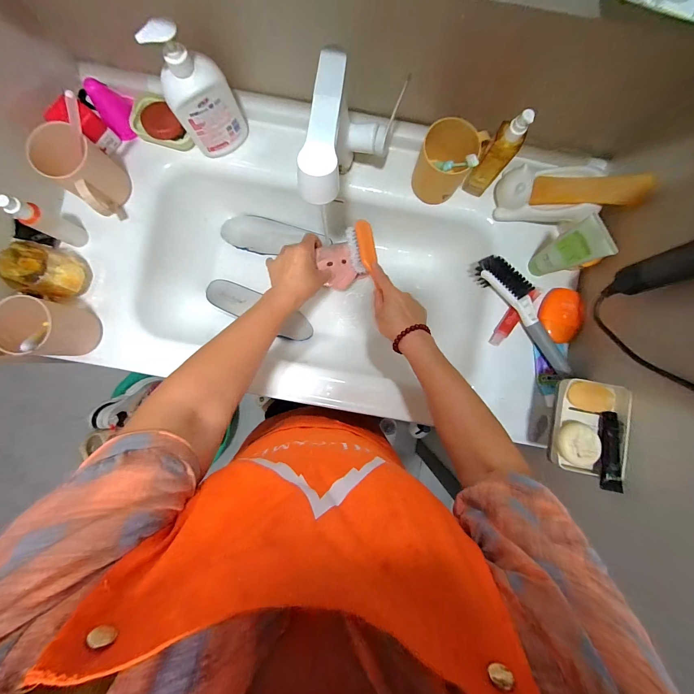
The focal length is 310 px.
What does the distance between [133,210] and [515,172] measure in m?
0.671

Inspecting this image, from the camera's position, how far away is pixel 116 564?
0.578 feet

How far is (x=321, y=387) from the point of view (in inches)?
22.32

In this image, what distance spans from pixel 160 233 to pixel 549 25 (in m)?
0.740

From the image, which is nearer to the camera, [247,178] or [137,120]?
[137,120]

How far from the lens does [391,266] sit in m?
0.697

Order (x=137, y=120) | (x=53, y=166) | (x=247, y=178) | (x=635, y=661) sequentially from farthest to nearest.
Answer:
(x=247, y=178)
(x=137, y=120)
(x=53, y=166)
(x=635, y=661)

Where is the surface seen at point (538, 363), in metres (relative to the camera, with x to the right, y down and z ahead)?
(0.325, 0.029, 0.528)

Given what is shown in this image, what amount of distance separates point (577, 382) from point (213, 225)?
728 millimetres

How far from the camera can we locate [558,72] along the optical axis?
506 millimetres

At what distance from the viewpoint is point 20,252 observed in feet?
1.650

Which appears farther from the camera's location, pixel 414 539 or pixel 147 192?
pixel 147 192

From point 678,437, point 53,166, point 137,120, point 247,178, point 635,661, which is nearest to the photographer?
point 635,661

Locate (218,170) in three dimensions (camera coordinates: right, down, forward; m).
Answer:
(-0.257, -0.354, 0.624)

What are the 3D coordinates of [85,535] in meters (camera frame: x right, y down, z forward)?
(-0.153, 0.111, 0.182)

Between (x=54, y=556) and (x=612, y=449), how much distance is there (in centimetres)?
55.9

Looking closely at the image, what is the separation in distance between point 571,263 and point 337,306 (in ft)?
1.386

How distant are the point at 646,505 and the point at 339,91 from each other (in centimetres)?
60.8

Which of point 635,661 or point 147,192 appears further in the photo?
point 147,192

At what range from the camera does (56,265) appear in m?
0.516

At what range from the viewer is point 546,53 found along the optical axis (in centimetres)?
50.3

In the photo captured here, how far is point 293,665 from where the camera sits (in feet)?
0.538

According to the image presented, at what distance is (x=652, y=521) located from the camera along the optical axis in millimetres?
370
